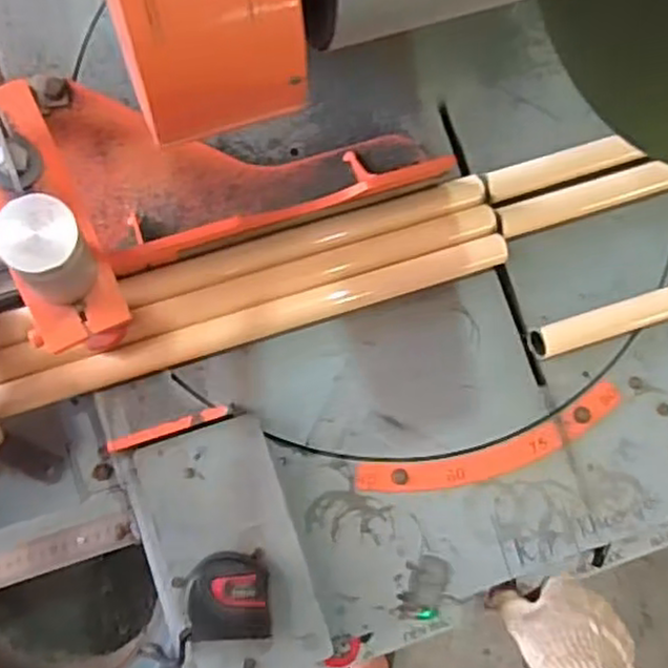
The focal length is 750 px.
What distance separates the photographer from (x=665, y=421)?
70.3cm

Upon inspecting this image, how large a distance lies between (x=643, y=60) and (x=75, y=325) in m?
0.347

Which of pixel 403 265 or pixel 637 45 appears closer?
pixel 637 45

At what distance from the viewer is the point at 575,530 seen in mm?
674

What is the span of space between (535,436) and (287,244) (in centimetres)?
27.5

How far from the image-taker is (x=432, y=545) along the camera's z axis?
0.654 m

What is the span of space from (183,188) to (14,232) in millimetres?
337

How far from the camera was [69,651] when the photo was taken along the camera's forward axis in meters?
1.197

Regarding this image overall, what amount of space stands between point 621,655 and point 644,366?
249 millimetres

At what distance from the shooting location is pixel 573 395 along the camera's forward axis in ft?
2.256

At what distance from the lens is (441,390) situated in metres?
0.676

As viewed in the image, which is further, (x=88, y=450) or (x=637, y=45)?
(x=88, y=450)

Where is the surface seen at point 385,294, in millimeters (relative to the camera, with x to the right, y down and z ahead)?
(43, -35, 668)

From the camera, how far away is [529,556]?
661 mm

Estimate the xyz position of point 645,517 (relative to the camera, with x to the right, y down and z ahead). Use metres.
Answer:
(0.272, 0.162, 0.691)

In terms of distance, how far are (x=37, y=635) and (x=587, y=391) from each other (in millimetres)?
965

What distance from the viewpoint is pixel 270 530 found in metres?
0.592

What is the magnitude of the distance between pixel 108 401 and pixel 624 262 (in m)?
0.480

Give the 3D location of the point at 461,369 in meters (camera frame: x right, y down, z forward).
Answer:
(0.110, 0.031, 0.680)

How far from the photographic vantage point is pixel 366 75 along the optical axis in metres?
0.684
